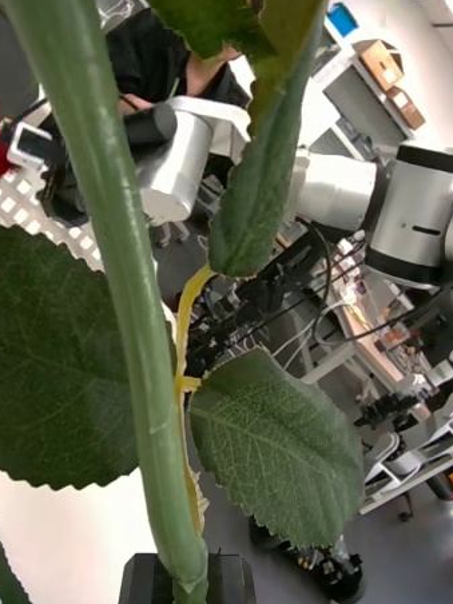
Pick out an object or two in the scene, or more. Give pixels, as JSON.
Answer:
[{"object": "stem", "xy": [100, 215]}]

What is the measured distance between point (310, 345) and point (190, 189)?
13.227 ft

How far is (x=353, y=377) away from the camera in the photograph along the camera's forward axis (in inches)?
197.39

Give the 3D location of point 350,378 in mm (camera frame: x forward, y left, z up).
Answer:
(4966, -1152, -719)

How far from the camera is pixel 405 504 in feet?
13.259

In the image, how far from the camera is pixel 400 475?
2318mm

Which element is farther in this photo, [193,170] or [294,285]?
[294,285]

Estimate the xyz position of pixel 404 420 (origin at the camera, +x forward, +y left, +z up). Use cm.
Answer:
(240.2, -79.6, -53.3)

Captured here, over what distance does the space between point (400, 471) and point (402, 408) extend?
32.4cm

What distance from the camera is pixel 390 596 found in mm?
2867

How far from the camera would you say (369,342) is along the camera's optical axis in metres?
2.937

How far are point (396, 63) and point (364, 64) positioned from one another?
0.286 m

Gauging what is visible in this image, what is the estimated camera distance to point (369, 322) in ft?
10.817

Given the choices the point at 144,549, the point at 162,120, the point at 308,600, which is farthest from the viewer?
the point at 308,600

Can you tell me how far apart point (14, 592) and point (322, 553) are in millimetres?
2235

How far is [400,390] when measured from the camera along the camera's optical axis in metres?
2.195

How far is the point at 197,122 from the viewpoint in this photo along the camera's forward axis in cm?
54.1

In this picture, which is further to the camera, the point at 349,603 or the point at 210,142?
the point at 349,603
